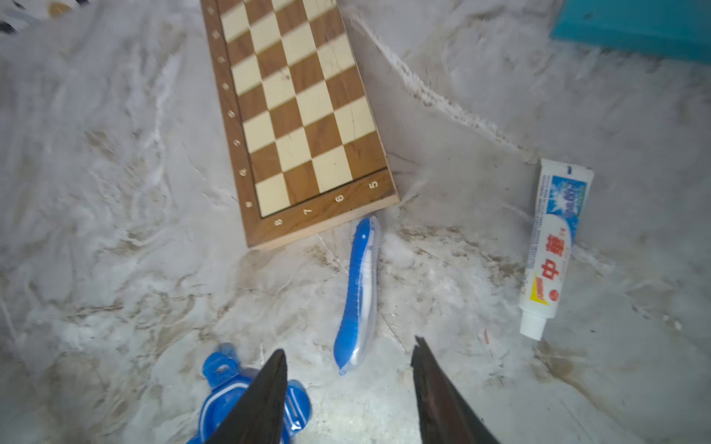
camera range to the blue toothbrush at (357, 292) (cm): 18.2
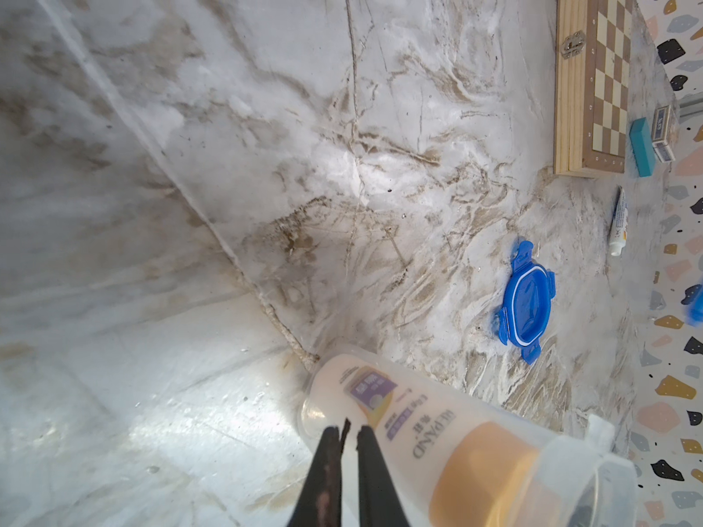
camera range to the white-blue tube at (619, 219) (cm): 44.1
